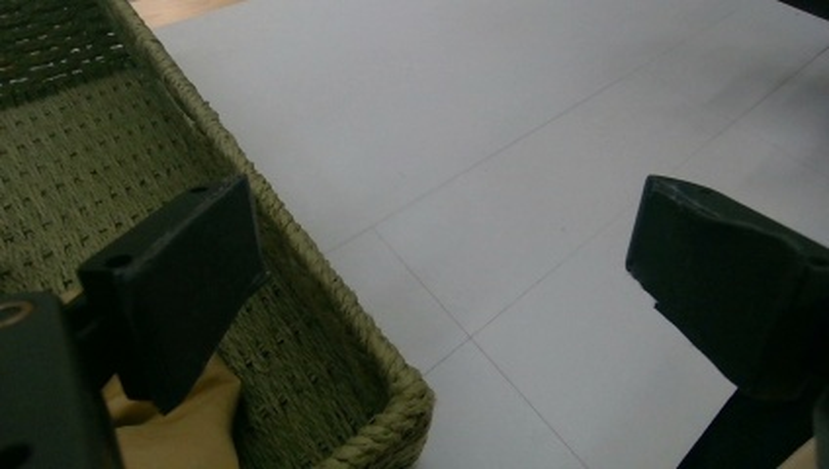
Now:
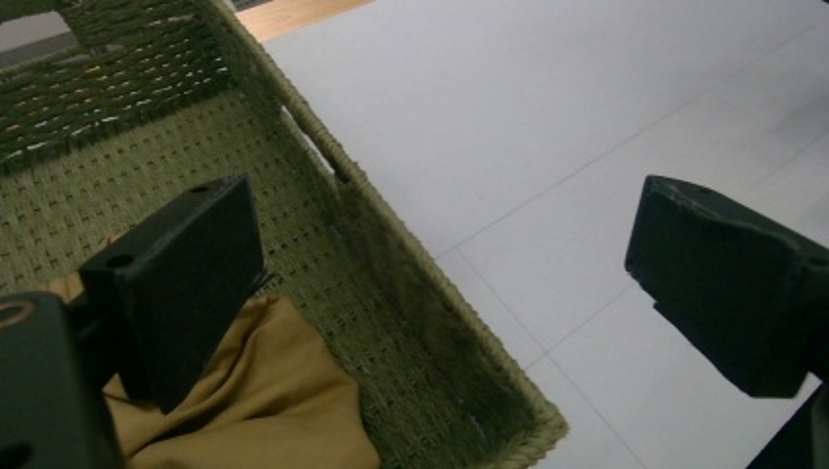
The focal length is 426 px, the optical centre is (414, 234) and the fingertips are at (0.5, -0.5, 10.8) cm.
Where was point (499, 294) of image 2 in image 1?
[419, 275]
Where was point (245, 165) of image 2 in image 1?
[136, 146]
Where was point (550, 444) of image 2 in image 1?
[406, 420]
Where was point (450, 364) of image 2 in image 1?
[350, 354]
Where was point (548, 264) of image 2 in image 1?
[474, 242]
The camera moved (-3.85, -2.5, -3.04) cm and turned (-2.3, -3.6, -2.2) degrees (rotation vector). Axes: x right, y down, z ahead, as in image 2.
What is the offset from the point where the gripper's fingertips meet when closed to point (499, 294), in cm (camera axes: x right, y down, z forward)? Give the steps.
In image 1: (419, 275)
Lens distortion: small
Corrected for the turn = (419, 275) rotated by (2.3, 3.6, 2.2) degrees = (445, 259)
Shift in x = 445 - 499 = -54 px
Pixels from centre = 445 - 414 = 31 px
Depth = (focal length × move right - pixels from centre × move ahead) / shift = (426 × (-3.85) - 31 × (-3.04)) / (-54) = (-1640.1 - (-94.24)) / (-54) = -1545.86 / (-54) = 28.6 cm
Right of the camera = (x - centre x) × depth / focal length = (499 - 414) × 28.6 / 426 = 5.7 cm
Down from the camera = (y - centre y) × depth / focal length = (294 - 234) × 28.6 / 426 = 4.0 cm
From the fingertips = (right, down, depth) - fingertips = (5.7, 4.0, 28.6) - (0.5, -0.5, 10.8) = (5.2, 4.5, 17.8) cm
Would closing now pinch that exact spot? no
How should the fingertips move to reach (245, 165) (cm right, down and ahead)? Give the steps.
In image 1: (136, 146)
Lens distortion: small
Corrected for the turn = (136, 146) rotated by (2.3, 3.6, 2.2) degrees = (174, 122)
Shift in x = 174 - 245 = -71 px
Pixels from centre = 174 - 414 = -240 px
Depth = (focal length × move right - pixels from centre × move ahead) / shift = (426 × (-3.85) - (-240) × (-3.04)) / (-71) = (-1640.1 - 729.6) / (-71) = -2369.7 / (-71) = 33.4 cm
Right of the camera ≈ -13.4 cm
Down from the camera ≈ -5.5 cm
From the fingertips = (right, down, depth) - fingertips = (-13.4, -5.5, 33.4) - (0.5, -0.5, 10.8) = (-13.9, -5.0, 22.6) cm
Would closing now pinch that exact spot? no
